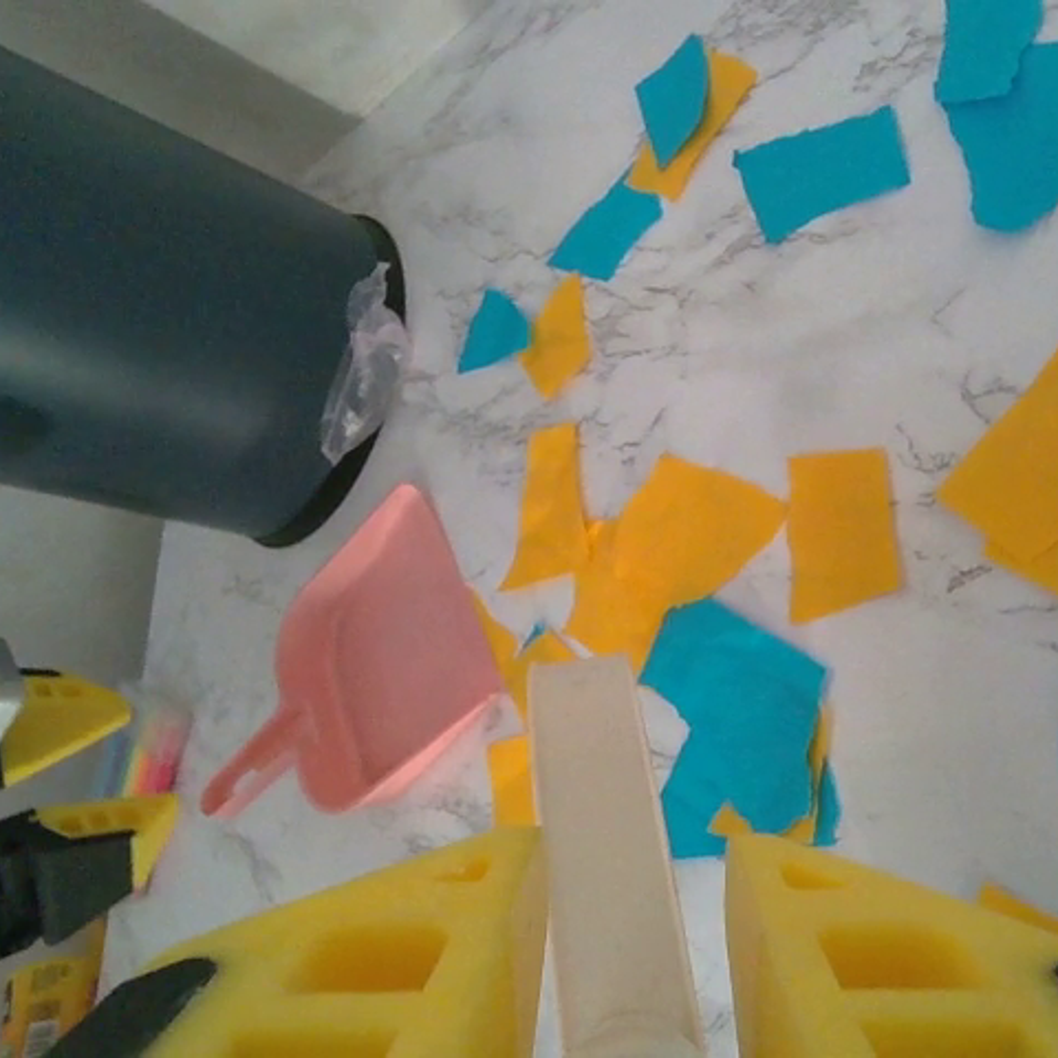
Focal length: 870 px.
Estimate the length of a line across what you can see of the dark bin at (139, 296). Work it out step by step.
Actual size ≈ 20.2 cm
Edges: (89, 498), (171, 133)
Size in the image = √((171 − 89)² + (498 − 133)²) = 374 px
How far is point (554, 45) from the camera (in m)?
0.47
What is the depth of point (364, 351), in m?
0.50
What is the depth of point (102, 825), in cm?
36.9
